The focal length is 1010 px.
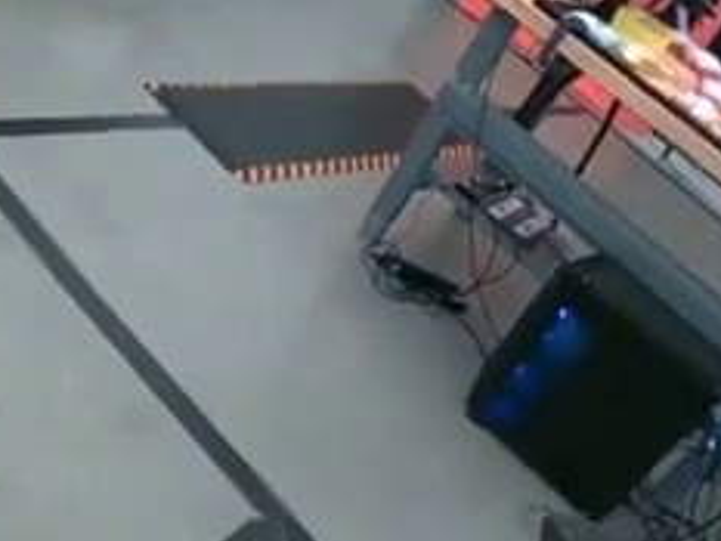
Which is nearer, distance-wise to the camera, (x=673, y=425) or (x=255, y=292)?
(x=673, y=425)

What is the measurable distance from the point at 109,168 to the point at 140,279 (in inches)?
18.09

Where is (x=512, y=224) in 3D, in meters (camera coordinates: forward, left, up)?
(2.966, -0.436, 0.127)

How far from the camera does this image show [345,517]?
6.821ft

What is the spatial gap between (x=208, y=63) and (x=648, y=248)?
1.712 m

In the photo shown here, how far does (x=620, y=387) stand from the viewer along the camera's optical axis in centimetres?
236.2

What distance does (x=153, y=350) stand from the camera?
2.208 metres

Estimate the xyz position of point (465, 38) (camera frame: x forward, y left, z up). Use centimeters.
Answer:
(521.2, -51.8, 114.6)

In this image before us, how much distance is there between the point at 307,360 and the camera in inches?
96.50

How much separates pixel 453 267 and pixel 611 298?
80.1 cm

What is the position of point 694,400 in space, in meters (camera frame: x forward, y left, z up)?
(2.267, -0.750, -0.296)

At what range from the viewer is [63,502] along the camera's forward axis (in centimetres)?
175.8

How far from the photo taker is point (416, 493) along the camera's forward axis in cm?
225.7

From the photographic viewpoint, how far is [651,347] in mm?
2301

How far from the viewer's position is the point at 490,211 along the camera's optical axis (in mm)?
2977

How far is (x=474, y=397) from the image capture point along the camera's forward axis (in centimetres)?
260.8

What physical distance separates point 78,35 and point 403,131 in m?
1.249

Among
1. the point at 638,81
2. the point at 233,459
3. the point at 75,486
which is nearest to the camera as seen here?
the point at 75,486

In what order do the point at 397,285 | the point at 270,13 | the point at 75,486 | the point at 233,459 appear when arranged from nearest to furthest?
the point at 75,486, the point at 233,459, the point at 397,285, the point at 270,13

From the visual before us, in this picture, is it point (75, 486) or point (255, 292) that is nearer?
point (75, 486)

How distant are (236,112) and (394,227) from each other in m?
0.662

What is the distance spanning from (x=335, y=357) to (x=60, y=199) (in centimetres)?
79.1

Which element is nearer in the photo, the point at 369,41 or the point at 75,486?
the point at 75,486
